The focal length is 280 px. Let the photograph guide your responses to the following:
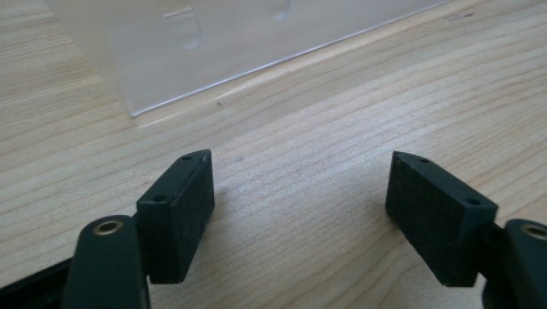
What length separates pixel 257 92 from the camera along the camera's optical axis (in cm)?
13.6

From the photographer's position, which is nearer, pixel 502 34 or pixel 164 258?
pixel 164 258

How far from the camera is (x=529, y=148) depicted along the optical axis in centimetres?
11.9

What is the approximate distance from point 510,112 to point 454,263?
4.13 inches

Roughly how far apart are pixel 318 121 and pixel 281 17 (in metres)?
0.048

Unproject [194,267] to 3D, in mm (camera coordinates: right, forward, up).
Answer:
(-28, 97, -39)

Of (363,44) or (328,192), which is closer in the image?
(328,192)

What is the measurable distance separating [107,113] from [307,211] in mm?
102

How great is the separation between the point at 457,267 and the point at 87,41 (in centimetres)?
12.4

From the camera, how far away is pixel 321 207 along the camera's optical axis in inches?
4.23

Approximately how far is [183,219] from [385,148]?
3.47 inches

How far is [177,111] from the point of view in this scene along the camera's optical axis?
0.130 m

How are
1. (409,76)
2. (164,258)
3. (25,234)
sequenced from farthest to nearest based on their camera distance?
(409,76) > (25,234) > (164,258)

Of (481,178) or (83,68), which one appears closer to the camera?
(481,178)

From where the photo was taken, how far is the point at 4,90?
13.7cm

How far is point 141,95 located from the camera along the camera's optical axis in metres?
0.118

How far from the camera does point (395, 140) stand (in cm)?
12.2

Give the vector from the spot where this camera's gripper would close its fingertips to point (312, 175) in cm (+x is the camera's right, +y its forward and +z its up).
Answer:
(0.6, 0.1, -0.1)

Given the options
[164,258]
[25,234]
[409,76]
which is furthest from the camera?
[409,76]

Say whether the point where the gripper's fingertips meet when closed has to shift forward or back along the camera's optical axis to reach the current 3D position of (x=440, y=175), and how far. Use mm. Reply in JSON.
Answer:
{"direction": "back", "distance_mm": 41}

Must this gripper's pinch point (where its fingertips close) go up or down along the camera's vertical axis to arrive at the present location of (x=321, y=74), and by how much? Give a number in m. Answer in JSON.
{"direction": "up", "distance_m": 0.048}

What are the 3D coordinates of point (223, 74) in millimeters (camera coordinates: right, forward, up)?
(-23, 130, 38)

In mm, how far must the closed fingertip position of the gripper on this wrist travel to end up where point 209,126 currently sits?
45

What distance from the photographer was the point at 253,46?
0.412 feet

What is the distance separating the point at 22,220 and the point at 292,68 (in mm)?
131

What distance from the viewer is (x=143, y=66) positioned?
0.354ft

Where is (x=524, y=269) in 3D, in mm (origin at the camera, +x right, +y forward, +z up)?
(44, 48, -20)
